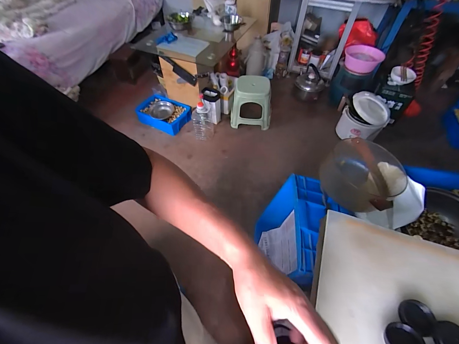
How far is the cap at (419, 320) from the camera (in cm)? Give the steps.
Edge pixels: (399, 303), (433, 326)
Physical span ≈ 5.9 cm
Apparent span = √((433 - 399)² + (326 - 303)²) = 41 px
Focal length ≈ 220 px
Depth = focal length × physical span / apparent span = 220 × 5.9 / 41 = 31.7 cm
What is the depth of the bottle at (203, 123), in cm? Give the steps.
Edge pixels: (198, 102), (206, 139)
Physical span ≈ 27.7 cm
Apparent span = √((206 - 198)² + (139 - 102)²) = 38 px
Depth = focal length × physical span / apparent span = 220 × 27.7 / 38 = 160.4 cm
